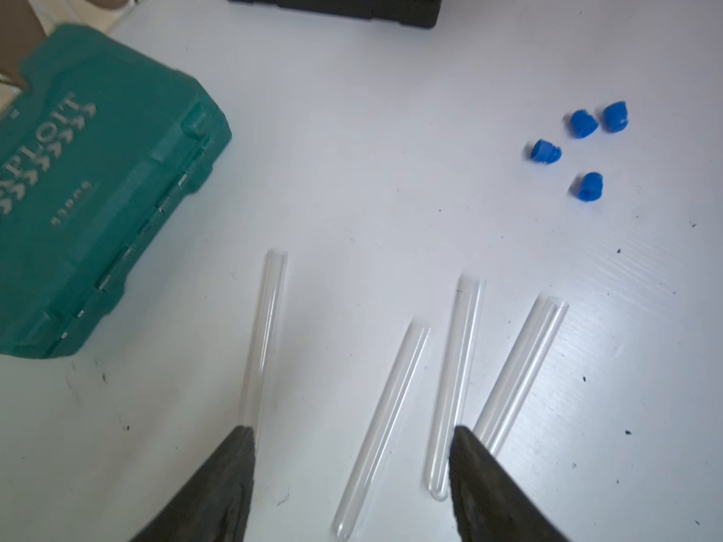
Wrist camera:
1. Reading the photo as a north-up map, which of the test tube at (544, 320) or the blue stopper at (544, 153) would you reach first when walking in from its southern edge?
the test tube
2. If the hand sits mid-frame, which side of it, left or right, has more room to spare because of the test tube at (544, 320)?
left
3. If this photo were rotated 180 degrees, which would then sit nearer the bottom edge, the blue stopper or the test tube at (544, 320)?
the blue stopper
